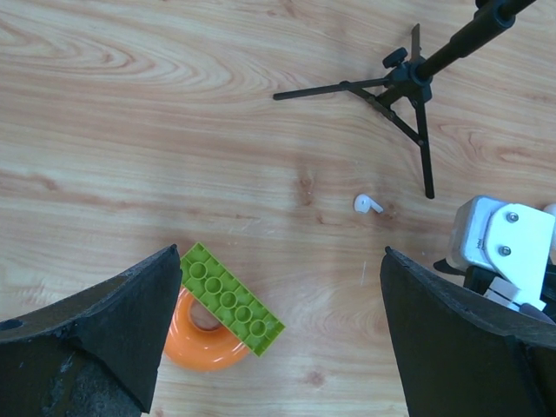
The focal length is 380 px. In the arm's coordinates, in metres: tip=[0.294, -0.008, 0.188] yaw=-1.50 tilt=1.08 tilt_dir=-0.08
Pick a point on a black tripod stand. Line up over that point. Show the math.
Black tripod stand: at (406, 82)
Going straight down, the gripper lands at: (228, 265)
Error right in the picture ≈ 0.140 m
Error up in the picture ≈ 0.153 m
Picture right, in the arm's axes = (cos(yaw), sin(yaw)) = (cos(-1.50), sin(-1.50)) = (0.071, -0.997)
Picture up, in the arm's axes = (-sin(yaw), cos(yaw)) = (0.997, 0.071)
Move = error right × picture right + error up × picture up = 0.140 × (0.071, -0.997) + 0.153 × (0.997, 0.071) = (0.162, -0.129) m
New position = tip + move = (0.294, -0.008) + (0.162, -0.129) = (0.456, -0.137) m
Length of the move = √(0.162² + (-0.129)²) = 0.207 m
Lined up before moving (within 0.02 m)? 0.207 ≥ 0.02, so no
